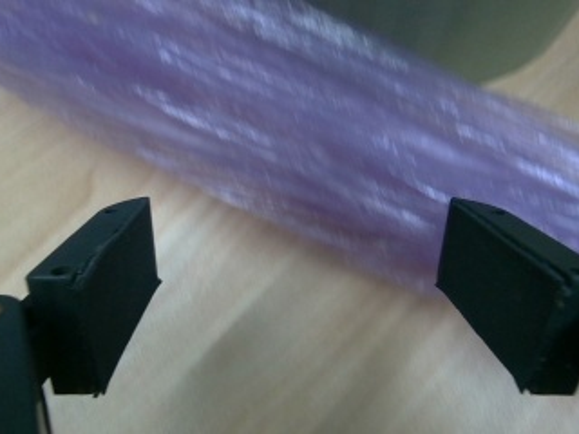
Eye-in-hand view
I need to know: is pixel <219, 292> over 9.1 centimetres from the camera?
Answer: yes
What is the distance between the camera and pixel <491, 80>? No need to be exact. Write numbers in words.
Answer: eighteen centimetres
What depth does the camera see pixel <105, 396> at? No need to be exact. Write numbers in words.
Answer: twelve centimetres
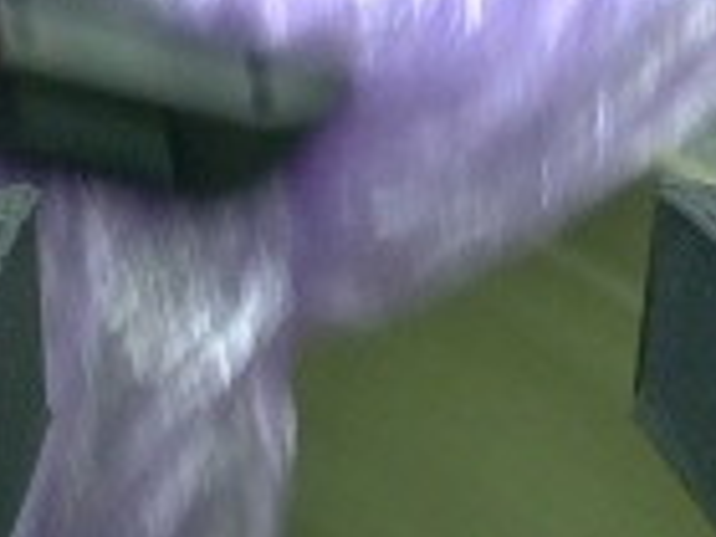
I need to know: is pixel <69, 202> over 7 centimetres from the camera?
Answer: yes
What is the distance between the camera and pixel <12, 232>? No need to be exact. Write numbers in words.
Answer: nine centimetres
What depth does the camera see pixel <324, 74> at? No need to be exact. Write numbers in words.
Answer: thirteen centimetres
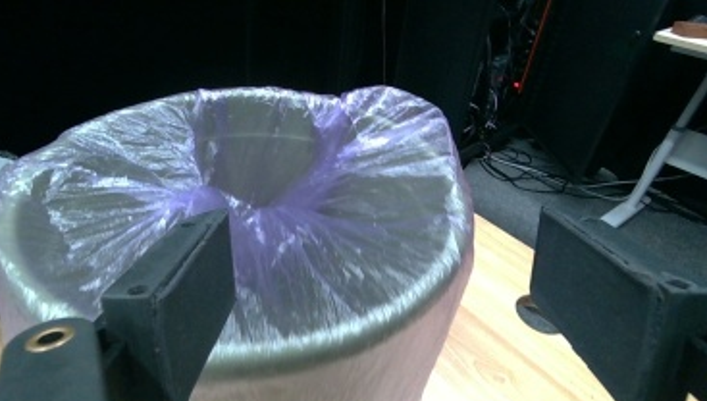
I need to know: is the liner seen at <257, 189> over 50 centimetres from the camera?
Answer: no
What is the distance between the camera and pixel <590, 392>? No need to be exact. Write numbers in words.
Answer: thirty-five centimetres
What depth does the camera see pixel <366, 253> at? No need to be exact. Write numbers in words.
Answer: eighteen centimetres
